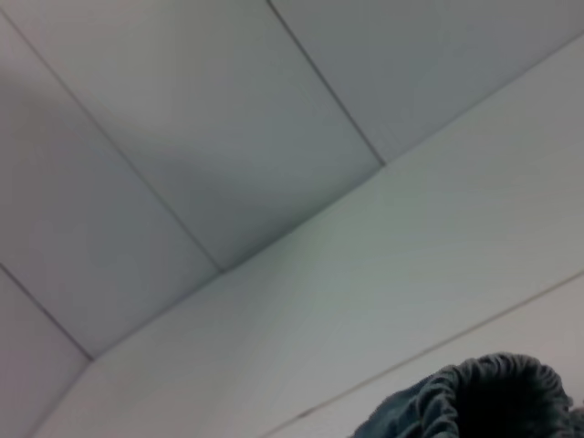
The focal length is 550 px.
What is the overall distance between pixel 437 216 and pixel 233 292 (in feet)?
1.449

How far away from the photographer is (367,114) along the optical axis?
95.1 centimetres

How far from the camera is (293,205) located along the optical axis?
1035 millimetres

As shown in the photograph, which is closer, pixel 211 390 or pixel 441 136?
pixel 211 390

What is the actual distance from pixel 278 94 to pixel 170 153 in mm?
237

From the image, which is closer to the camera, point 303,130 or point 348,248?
point 348,248

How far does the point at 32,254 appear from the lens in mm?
1143

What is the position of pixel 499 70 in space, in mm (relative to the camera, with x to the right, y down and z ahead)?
(324, -239, 892)

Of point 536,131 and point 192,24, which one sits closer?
point 536,131

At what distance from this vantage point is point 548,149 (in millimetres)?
598

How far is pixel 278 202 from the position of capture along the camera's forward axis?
1037 mm

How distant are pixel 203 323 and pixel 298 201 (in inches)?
11.20

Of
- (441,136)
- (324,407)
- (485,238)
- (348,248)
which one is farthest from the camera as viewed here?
(441,136)

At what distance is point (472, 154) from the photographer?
2.451 feet

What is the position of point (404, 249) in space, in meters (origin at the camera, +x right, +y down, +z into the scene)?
(0.121, 0.033, 0.621)

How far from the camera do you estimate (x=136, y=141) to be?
103.6 cm

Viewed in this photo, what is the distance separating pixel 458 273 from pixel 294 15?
0.584 m

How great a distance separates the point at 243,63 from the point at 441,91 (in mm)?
338

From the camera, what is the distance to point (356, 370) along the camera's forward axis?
0.470 metres

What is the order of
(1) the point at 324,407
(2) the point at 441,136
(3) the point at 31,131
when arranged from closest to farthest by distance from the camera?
(1) the point at 324,407 < (2) the point at 441,136 < (3) the point at 31,131

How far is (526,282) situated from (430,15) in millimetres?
588

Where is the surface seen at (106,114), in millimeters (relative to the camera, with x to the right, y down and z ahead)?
(-352, -195, 1027)

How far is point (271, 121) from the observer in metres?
0.985
